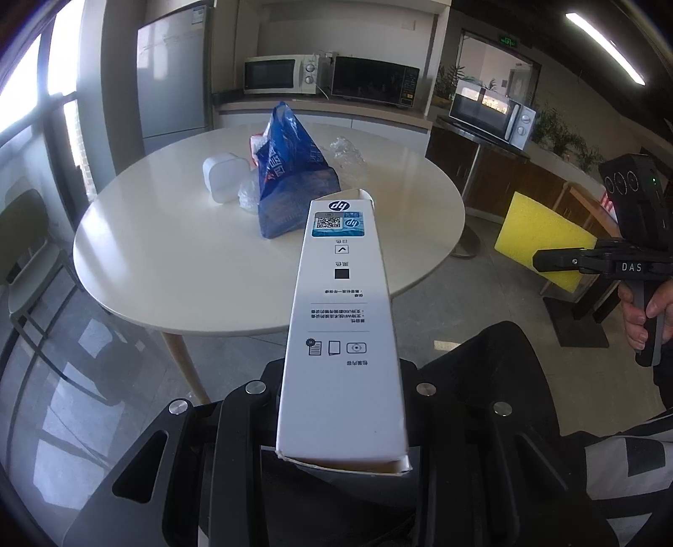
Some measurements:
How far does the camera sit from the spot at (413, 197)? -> Roughly 387 mm from the viewpoint.
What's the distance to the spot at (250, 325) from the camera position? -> That's 196 mm.
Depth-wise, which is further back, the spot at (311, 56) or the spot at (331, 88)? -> The farther one is the spot at (331, 88).
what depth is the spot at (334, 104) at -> The spot at (334, 104) sits about 1046 mm away.
